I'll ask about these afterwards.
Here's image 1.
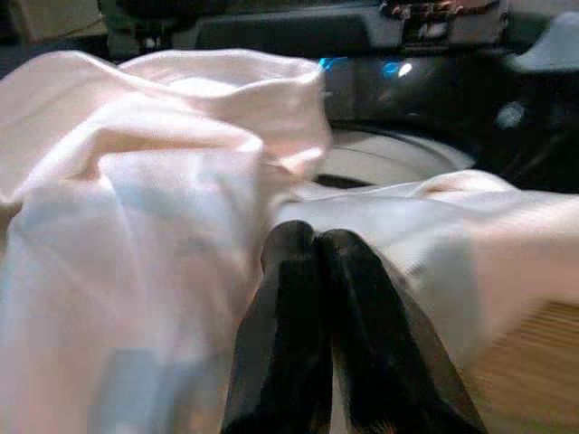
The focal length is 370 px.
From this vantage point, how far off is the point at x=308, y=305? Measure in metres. roughly 0.064 m
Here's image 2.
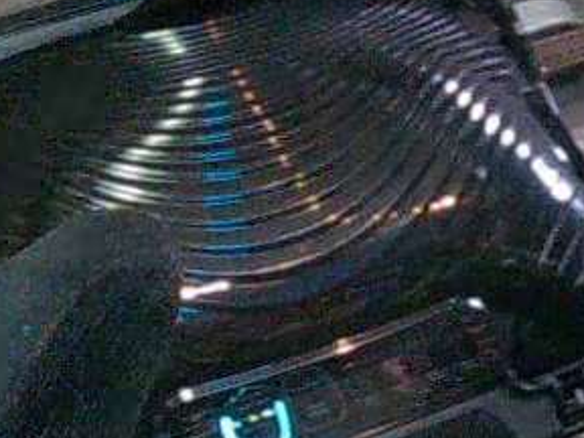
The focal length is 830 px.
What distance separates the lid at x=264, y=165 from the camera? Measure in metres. roughly 0.561 m
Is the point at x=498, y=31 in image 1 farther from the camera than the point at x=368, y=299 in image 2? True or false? false
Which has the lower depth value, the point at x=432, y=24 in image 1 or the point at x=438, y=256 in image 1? the point at x=438, y=256 in image 1
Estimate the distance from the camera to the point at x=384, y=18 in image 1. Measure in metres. roughly 0.408 m
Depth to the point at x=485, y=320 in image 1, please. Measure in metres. roughly 0.093 m
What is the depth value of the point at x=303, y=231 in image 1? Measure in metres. roughly 0.090 m
